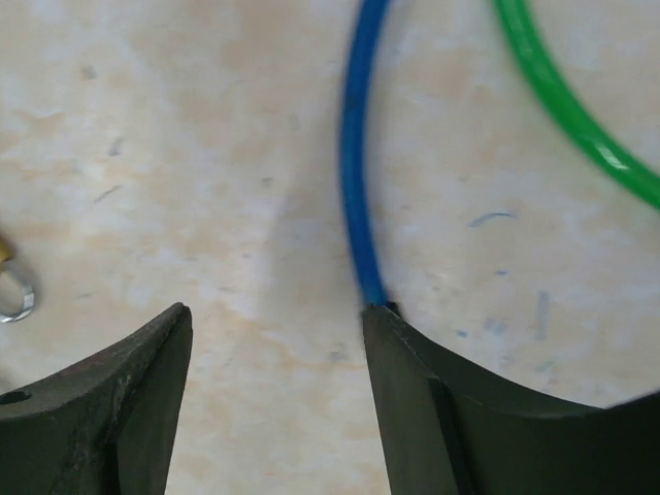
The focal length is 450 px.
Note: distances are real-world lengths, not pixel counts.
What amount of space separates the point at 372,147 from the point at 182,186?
9.6 centimetres

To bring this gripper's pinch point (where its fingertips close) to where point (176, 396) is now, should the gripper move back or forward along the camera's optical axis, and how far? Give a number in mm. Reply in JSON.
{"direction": "back", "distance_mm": 23}

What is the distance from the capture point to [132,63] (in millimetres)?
210

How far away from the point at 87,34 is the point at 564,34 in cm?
22.3

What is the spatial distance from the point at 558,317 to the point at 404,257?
8.1cm

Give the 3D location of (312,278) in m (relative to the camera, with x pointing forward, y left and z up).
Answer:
(0.226, 0.009, -0.016)

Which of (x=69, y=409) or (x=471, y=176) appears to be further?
(x=471, y=176)

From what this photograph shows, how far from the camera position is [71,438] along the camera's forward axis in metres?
0.06

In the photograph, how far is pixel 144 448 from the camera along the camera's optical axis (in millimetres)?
94

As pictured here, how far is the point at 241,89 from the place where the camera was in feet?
0.69

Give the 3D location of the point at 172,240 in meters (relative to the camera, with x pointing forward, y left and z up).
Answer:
(0.224, 0.081, 0.003)

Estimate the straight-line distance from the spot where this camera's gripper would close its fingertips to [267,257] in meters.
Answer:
0.08

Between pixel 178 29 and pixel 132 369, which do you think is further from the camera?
pixel 178 29

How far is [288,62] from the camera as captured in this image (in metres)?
0.21

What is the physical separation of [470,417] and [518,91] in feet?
0.60

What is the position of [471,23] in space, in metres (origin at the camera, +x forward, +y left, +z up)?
(0.206, -0.063, 0.101)

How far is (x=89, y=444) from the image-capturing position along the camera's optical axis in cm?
6.7

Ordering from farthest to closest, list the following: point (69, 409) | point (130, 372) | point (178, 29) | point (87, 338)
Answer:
point (87, 338) → point (178, 29) → point (130, 372) → point (69, 409)

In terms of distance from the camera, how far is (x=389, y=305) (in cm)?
21.7

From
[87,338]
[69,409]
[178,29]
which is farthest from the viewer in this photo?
[87,338]

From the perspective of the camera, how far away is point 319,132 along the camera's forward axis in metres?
0.21

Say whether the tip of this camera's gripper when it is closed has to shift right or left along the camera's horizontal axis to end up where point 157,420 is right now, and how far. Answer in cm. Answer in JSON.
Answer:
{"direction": "left", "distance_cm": 2.5}

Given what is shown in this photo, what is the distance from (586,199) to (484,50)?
8.4 centimetres

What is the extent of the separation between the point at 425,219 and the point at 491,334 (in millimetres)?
67

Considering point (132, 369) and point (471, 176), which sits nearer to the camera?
point (132, 369)

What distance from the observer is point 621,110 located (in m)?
0.21

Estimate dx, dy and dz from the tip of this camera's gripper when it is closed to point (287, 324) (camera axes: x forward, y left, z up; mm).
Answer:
(82, 6, -18)
